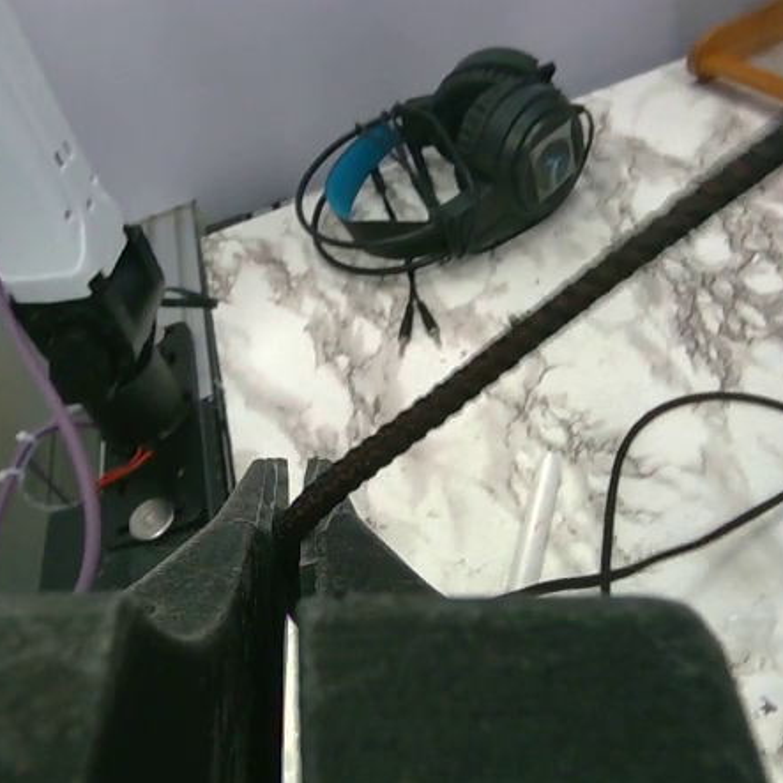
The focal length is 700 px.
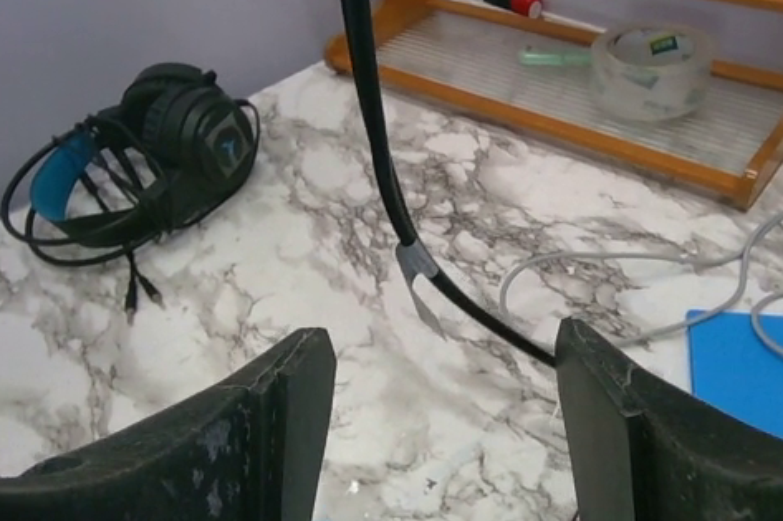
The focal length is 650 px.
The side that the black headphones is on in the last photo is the left.
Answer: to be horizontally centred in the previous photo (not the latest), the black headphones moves left.
